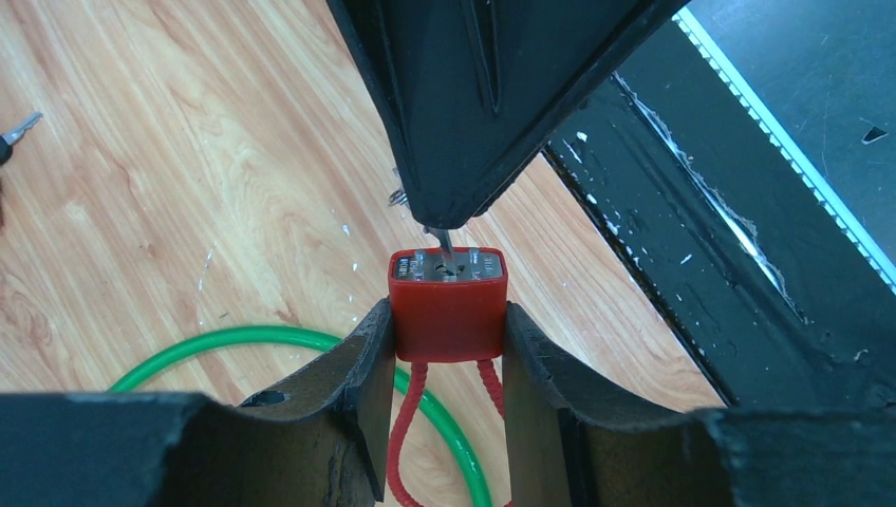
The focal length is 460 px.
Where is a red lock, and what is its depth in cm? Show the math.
Pixel: (449, 305)
Endpoints: (391, 304), (506, 304)
Size in pixels = 506 - 391 = 115 px
Actual size ~ 3.2 cm
Distance = focal length * actual size / size in pixels = 460 * 3.2 / 115 = 12.8 cm
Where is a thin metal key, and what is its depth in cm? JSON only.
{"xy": [26, 126], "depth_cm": 33.4}
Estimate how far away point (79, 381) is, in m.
0.316
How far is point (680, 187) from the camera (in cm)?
29.7
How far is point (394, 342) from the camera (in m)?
0.129
